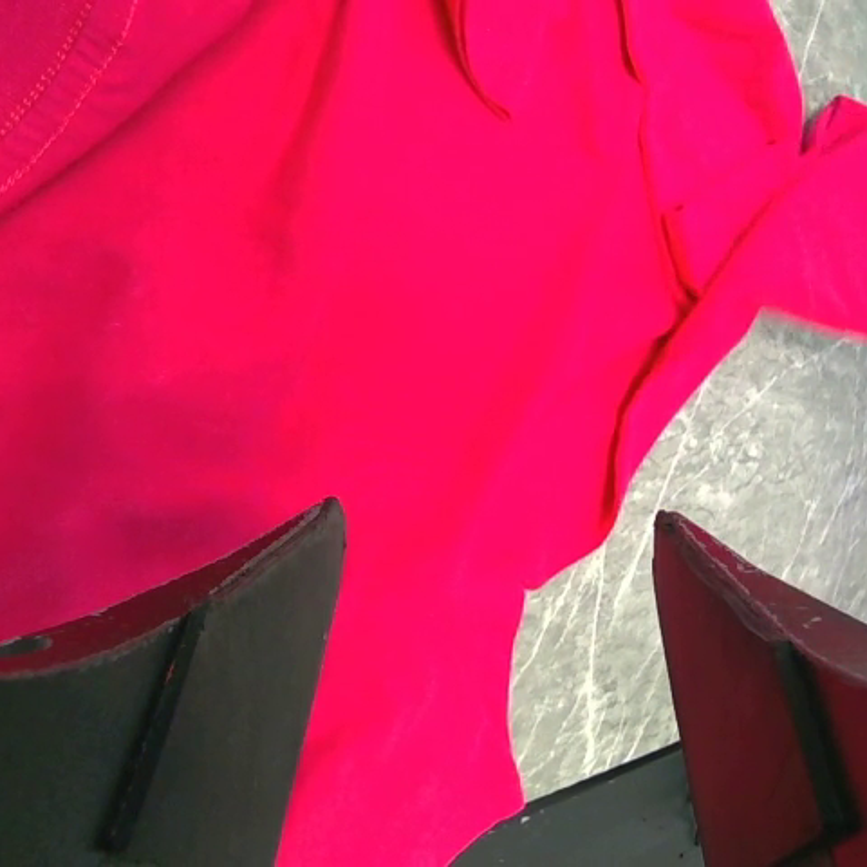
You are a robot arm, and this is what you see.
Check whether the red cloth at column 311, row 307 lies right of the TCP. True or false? False
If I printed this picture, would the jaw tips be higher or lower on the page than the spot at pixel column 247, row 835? Higher
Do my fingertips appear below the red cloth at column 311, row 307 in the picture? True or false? True
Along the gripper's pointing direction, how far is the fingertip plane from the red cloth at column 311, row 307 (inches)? Roughly 4.2 inches
